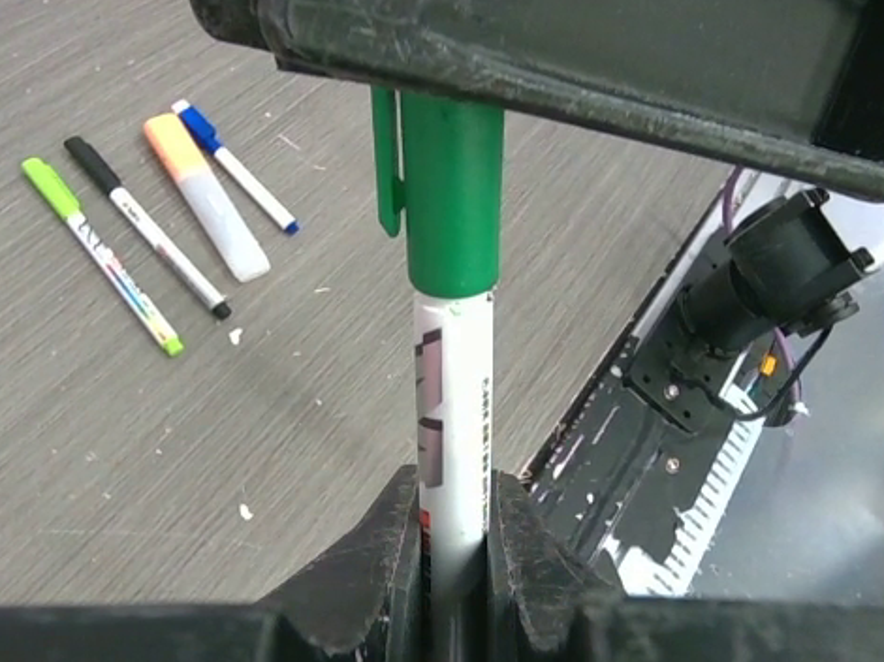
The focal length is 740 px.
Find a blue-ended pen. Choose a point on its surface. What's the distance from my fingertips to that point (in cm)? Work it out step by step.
Where the fingertips would meet: pixel (450, 482), depth ~ 14.9 cm
Blue-ended pen: pixel (200, 126), depth ~ 46.5 cm
Ahead = object depth - fingertip depth = 46.5 - 14.9 = 31.6 cm
Right of the fingertips ~ -16.3 cm
Down from the fingertips ~ -18.9 cm
Distance = sqrt(ahead**2 + right**2 + down**2) = sqrt(31.6**2 + (-16.3)**2 + (-18.9)**2) = 40.3 cm
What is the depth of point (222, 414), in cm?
42.0
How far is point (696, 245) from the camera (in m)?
0.621
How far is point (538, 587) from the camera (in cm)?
8.6
